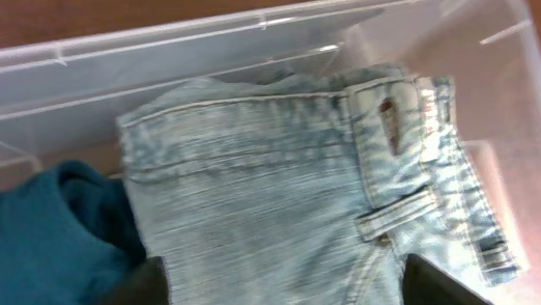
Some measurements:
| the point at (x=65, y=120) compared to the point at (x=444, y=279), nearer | The point at (x=444, y=279). |
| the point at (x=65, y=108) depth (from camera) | 18 cm. |
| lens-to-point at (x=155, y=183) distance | 16 cm. |
